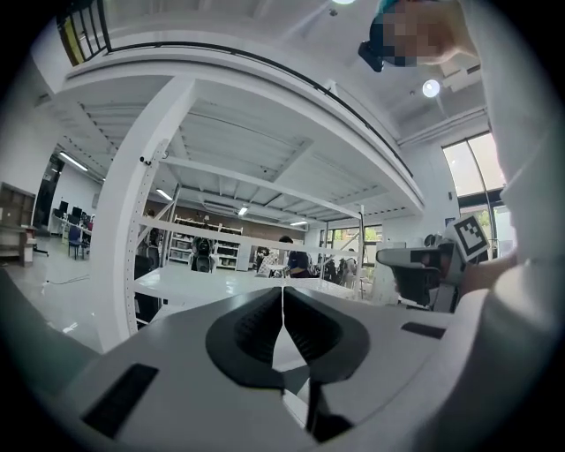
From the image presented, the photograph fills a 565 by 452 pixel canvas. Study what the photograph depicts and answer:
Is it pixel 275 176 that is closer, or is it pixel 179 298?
pixel 179 298

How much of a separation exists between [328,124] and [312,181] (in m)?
1.66

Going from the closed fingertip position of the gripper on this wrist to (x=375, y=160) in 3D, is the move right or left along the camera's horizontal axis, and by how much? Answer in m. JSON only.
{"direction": "right", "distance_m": 1.325}

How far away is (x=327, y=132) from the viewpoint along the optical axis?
1.23 metres

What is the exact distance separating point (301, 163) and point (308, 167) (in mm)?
167

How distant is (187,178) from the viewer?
0.96m

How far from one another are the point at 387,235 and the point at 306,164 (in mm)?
3698

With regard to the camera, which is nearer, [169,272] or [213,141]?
[169,272]

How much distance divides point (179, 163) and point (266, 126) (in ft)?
4.30

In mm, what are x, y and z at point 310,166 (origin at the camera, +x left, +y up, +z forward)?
(-533, 1055, 2323)

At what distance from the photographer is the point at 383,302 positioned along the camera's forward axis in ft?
9.76

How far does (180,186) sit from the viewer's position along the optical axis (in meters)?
1.15

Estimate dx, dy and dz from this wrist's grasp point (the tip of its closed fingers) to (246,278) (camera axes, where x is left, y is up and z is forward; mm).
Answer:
(385, -548, 1263)

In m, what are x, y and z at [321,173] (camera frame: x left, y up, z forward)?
(-0.798, 0.991, 2.489)

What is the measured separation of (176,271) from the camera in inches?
40.52

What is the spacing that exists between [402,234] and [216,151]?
5.30 metres

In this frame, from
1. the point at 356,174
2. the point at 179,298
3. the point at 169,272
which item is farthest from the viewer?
the point at 356,174

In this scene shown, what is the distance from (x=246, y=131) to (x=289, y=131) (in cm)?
59.6

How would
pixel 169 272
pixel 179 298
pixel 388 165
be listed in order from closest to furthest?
pixel 179 298 < pixel 169 272 < pixel 388 165

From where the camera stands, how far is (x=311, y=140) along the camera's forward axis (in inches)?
61.00

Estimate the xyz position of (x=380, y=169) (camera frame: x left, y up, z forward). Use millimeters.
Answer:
(-1451, 790, 1628)

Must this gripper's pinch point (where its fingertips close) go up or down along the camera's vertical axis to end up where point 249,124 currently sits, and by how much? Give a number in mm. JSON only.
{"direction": "up", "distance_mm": 1374}

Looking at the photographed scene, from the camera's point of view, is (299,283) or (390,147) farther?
(390,147)

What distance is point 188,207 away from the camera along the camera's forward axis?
460.9 cm

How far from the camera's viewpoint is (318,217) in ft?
5.89

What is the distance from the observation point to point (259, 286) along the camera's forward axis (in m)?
1.16

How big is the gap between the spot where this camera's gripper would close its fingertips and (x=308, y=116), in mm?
1488
